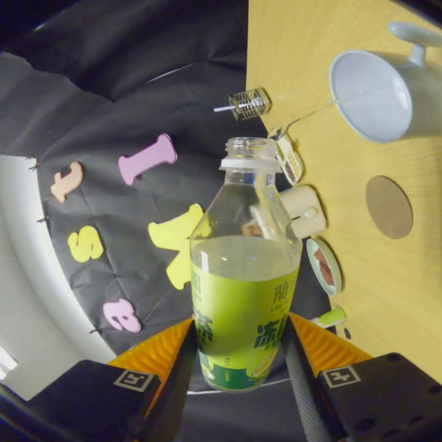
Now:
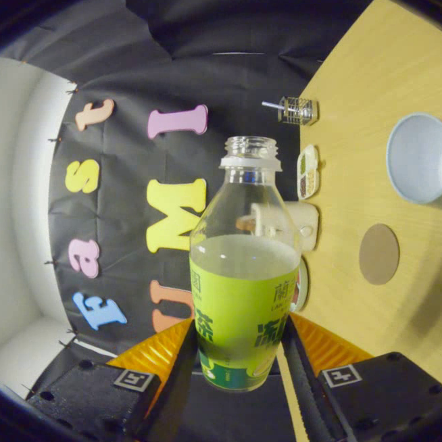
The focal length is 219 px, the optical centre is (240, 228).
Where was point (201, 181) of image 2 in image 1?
[195, 206]
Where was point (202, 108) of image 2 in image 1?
[163, 137]
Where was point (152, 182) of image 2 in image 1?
[151, 226]
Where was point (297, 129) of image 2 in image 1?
[258, 121]
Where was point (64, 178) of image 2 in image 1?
[69, 252]
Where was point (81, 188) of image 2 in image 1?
[89, 256]
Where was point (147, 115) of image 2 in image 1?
[116, 164]
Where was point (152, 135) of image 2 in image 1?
[130, 181]
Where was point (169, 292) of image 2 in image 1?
hidden
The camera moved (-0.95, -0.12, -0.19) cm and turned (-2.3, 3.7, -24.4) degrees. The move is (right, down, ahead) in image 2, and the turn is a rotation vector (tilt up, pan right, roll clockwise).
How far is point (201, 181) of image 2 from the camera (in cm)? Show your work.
Same point in image 1: (195, 206)
Lens distortion: too large to triangulate
Estimated depth: about 83.4 cm
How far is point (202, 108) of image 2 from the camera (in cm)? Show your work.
Same point in image 1: (163, 137)
Lens distortion: too large to triangulate
Estimated depth: about 79.6 cm
